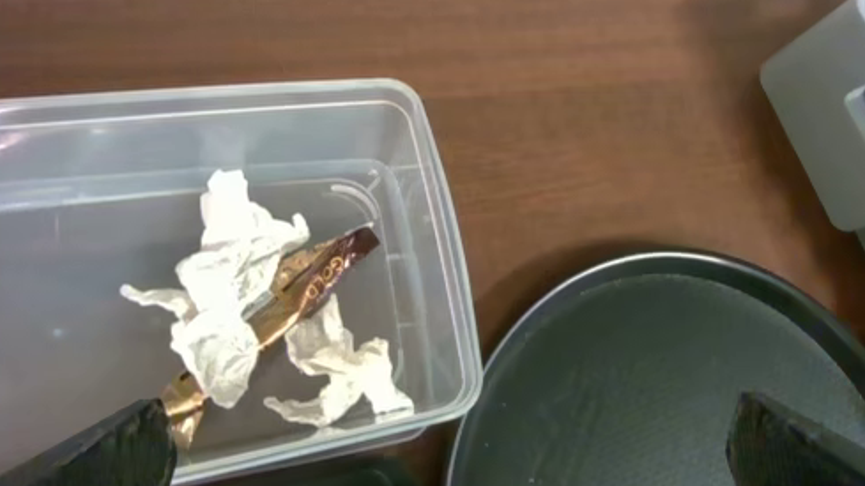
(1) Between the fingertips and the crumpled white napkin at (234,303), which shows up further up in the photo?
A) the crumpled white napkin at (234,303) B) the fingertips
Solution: A
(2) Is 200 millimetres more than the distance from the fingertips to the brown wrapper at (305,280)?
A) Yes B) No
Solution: B
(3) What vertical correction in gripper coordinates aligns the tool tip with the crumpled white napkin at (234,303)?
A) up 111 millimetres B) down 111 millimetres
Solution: B
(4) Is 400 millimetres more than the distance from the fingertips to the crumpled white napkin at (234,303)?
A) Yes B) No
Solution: A
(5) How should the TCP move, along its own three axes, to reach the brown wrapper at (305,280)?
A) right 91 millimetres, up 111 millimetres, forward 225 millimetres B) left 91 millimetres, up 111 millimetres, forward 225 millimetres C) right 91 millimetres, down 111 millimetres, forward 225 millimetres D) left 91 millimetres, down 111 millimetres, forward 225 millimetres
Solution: D
